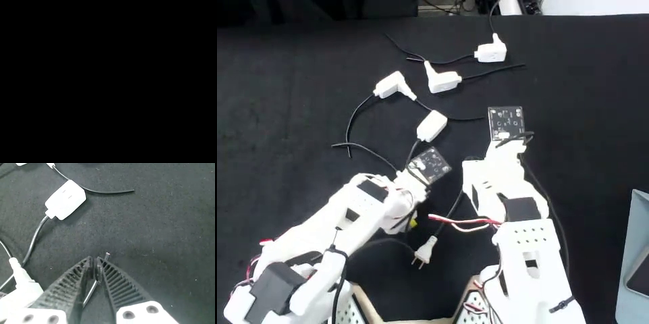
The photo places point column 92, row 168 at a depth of 23 cm.
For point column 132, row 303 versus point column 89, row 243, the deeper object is point column 89, row 243.
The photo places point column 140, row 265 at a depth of 19 cm.
